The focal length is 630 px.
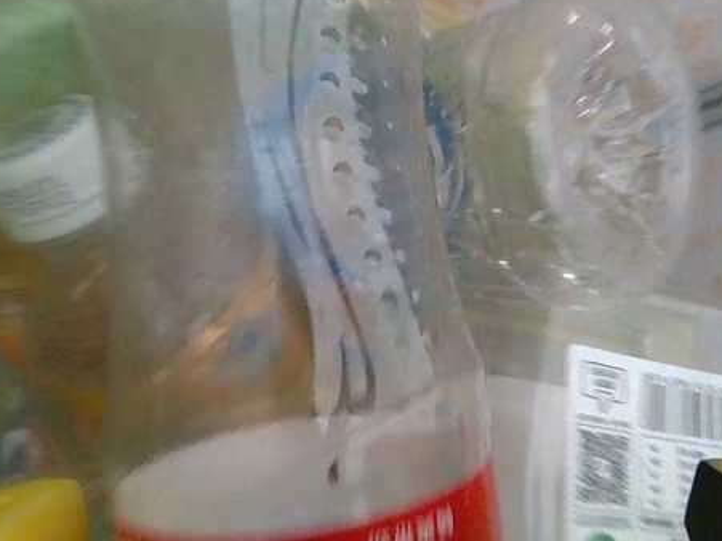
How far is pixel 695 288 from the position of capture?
642 millimetres

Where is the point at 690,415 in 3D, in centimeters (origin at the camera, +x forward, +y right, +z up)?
(16.4, 8.7, -3.8)

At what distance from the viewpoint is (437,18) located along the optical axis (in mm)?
454

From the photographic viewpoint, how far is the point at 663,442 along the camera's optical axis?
0.158 metres

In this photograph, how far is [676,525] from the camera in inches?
6.01

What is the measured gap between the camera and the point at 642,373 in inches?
6.32

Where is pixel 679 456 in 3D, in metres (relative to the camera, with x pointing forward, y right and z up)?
(0.159, 0.081, -0.048)

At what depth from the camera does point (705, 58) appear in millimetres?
555

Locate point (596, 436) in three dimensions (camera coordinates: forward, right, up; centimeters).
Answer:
(14.9, 5.6, -4.0)

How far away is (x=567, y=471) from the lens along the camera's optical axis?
0.145m

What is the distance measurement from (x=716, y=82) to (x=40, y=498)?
0.682 m

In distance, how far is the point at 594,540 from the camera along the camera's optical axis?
14.2 cm

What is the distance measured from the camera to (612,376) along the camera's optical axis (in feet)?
0.512
